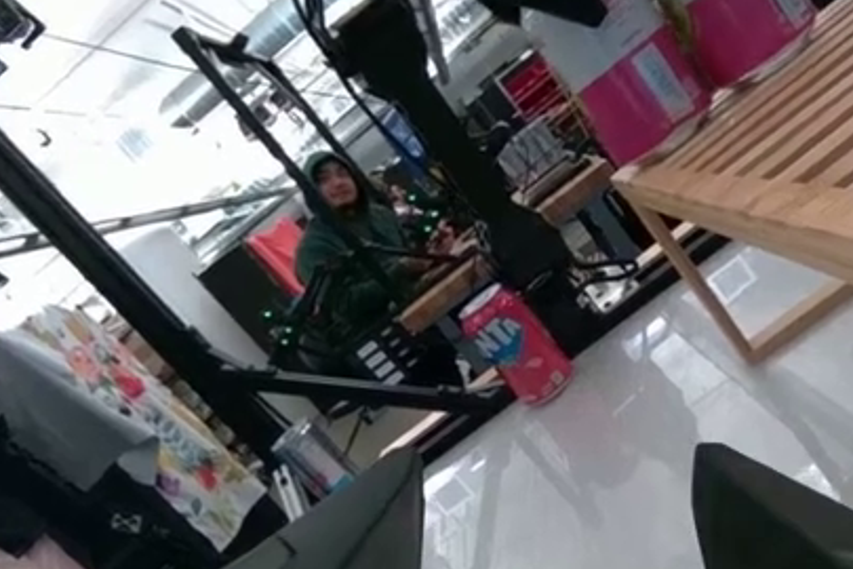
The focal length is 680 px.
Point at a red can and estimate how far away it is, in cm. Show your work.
Location: (506, 331)
Opposite edges: (495, 364), (541, 324)
Span in pixels = sqrt((541 - 495)^2 + (364 - 324)^2) = 61 px
True span ≈ 6.3 cm
Distance from the camera = focal length * true span / span in pixels = 680 * 6.3 / 61 = 70.2 cm
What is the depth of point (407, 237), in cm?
256.7
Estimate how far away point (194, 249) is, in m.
4.603
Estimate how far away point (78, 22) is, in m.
3.937
